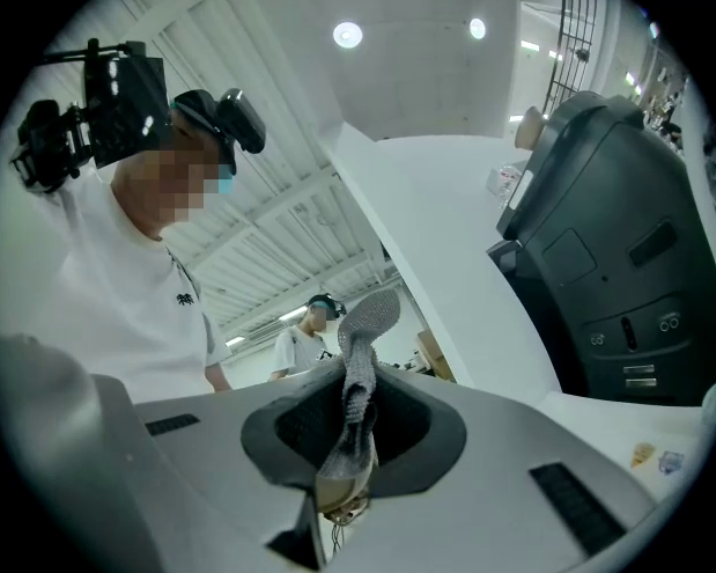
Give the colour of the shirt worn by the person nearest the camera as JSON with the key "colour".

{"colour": "white"}

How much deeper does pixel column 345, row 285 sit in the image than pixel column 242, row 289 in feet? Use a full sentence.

From the camera, pixel column 345, row 285 is more distant than pixel column 242, row 289 by 2.9 ft.

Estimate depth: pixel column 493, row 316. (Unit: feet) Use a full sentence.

Pixel column 493, row 316 is at a depth of 1.3 ft.

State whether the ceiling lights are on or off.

They are on.

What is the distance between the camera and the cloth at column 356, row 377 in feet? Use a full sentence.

The cloth at column 356, row 377 lies at roughly 0.3 ft from the camera.

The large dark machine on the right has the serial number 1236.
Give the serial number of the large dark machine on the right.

1236

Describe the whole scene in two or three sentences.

A fisheye view from a gripper shows a textured cloth held up at the centre, with two people wearing headgear on the left and in the background. A large dark machine or case stands on a white surface at the right. The room has a white ribbed ceiling with exposed beams and several lights.

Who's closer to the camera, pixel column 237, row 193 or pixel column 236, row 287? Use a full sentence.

Of pixel column 237, row 193 and pixel column 236, row 287, the lower depth value goes to pixel column 237, row 193.

